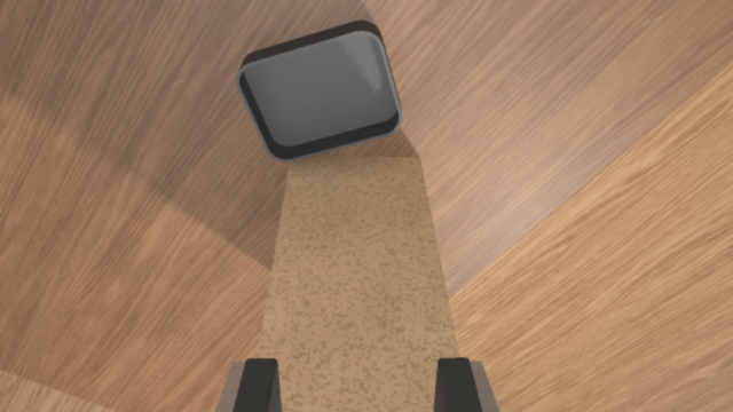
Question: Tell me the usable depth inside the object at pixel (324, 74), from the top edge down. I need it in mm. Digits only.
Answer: 18

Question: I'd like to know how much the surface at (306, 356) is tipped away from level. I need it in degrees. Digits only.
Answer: 90

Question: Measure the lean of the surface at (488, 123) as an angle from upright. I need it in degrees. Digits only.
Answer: 90

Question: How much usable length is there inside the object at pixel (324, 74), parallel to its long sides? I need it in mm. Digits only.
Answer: 89

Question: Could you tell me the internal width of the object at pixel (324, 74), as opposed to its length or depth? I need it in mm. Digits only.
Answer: 68

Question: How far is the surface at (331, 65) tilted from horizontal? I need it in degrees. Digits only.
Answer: 0

